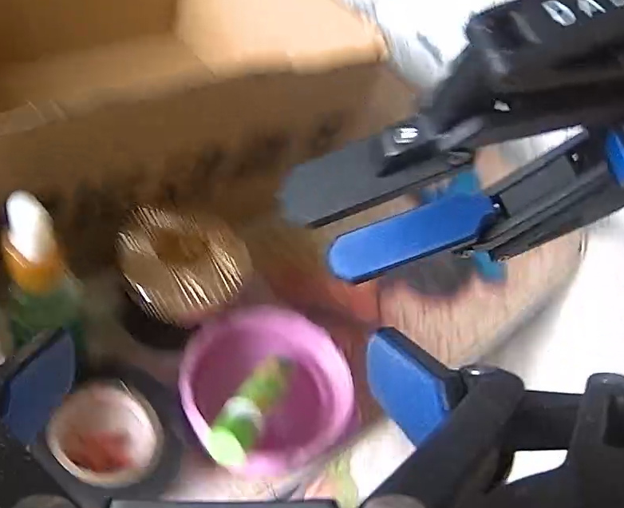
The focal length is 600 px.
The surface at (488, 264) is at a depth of 38 cm.
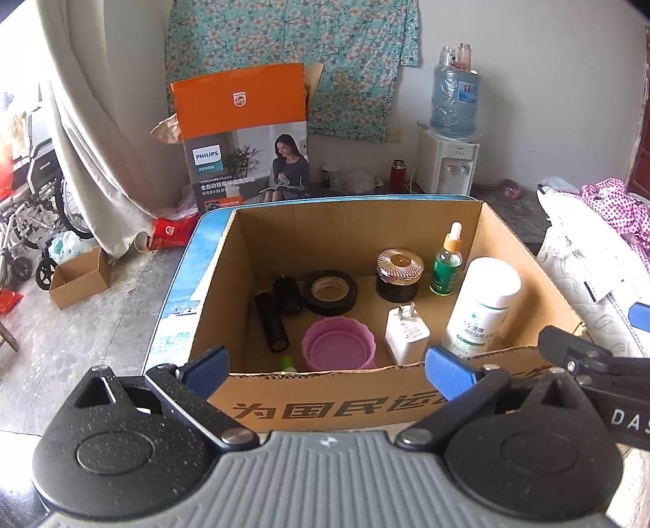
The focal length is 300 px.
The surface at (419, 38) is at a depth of 124 cm.
